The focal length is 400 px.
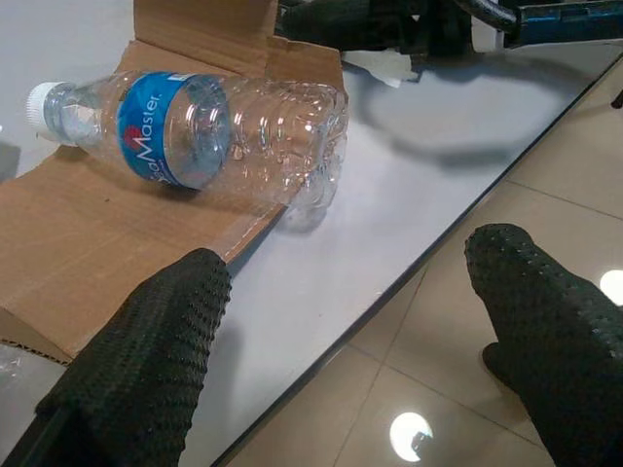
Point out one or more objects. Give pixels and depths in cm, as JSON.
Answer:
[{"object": "bottle", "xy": [213, 126], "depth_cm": 16.4}]

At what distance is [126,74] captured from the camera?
18.0cm

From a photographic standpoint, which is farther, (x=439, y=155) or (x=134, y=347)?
(x=439, y=155)

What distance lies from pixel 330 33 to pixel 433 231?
0.140 metres

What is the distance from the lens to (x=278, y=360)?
6.43 inches

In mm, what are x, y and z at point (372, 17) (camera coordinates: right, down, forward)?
(33, -123, 227)

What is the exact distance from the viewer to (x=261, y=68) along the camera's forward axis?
22.5cm

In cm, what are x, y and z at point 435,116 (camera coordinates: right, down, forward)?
(6.4, -6.1, 21.0)

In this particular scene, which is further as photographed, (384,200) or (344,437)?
(344,437)

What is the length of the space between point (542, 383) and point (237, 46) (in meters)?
0.224

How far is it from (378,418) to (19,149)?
73.9 cm

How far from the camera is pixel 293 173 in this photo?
0.165m

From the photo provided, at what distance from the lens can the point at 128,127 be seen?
17.0 centimetres

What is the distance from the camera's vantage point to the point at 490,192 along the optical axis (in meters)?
0.189

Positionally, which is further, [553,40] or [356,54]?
[356,54]

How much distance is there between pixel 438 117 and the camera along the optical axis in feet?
0.688

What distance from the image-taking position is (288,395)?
0.157 meters

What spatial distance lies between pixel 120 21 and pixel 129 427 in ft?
1.012
